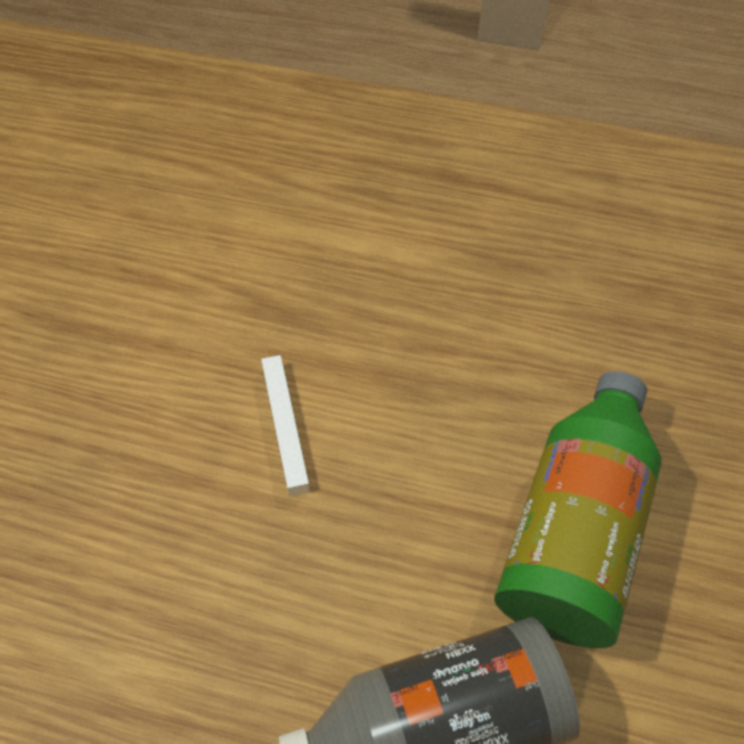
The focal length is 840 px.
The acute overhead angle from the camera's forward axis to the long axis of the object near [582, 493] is 22°.
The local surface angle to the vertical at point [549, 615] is 0°.
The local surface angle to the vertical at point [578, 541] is 86°.
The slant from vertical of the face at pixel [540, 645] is 68°.
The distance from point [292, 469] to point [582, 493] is 17 cm.
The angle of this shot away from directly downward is 32°.
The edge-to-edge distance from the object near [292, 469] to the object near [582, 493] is 13 cm.
